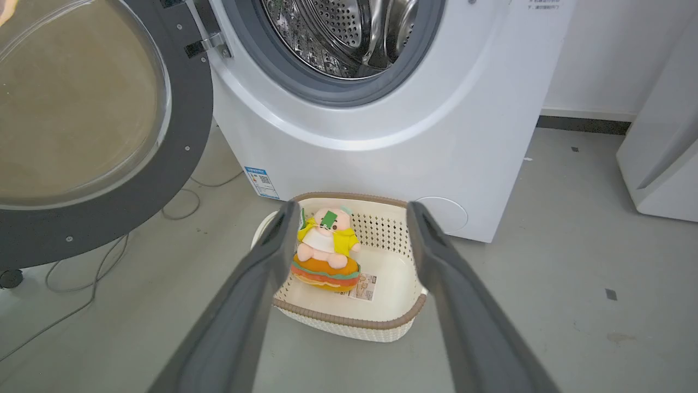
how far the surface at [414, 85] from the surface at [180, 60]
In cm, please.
approximately 37 cm
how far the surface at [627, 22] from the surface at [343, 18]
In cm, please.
approximately 68 cm
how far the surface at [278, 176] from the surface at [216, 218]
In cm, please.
approximately 28 cm
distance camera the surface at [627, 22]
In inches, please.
approximately 23 in
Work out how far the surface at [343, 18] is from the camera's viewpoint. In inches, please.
approximately 28 in
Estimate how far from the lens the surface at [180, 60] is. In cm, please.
approximately 43 cm
